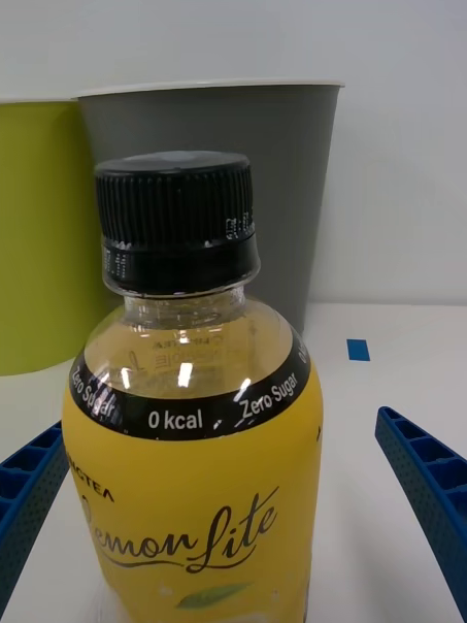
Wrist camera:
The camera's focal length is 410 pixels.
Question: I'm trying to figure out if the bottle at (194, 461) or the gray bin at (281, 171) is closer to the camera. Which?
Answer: bottle

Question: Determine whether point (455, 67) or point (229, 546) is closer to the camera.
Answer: point (229, 546)

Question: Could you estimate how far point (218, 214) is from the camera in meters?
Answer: 0.068

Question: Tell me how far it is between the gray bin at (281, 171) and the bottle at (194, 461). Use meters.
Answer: 0.230

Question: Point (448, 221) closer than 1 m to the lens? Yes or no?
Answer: Yes

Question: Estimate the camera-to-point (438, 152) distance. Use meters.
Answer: 0.404

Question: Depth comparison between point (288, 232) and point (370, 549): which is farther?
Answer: point (288, 232)

